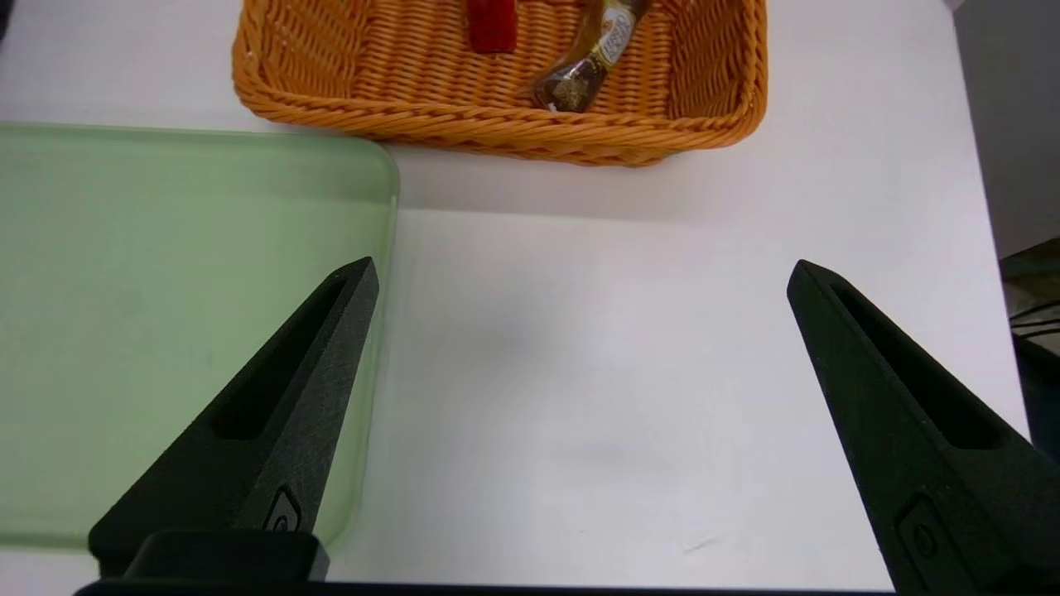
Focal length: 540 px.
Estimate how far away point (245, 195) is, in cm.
36.2
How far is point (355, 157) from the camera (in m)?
0.369
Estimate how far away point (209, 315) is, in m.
0.341
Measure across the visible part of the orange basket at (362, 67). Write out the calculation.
Real size ~ 28.9 cm
Opposite edges: (235, 82), (766, 82)
Size in pixels = 766 - 235 = 531 px
